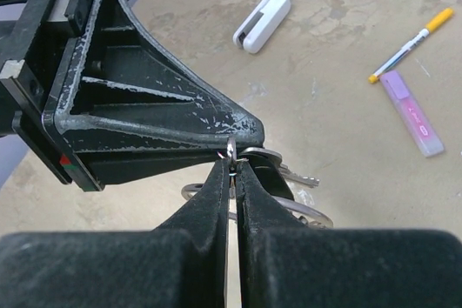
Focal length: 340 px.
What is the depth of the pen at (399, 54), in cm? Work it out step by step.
Real span ≈ 14.5 cm
Endpoints: (370, 82), (451, 8)
Span in the image = √((451 − 370)² + (82 − 8)²) = 110 px
Depth = focal length × real span / span in the image = 340 × 14.5 / 110 = 44.8 cm
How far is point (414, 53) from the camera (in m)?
0.445
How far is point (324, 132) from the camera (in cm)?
44.4
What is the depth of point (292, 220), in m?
0.085
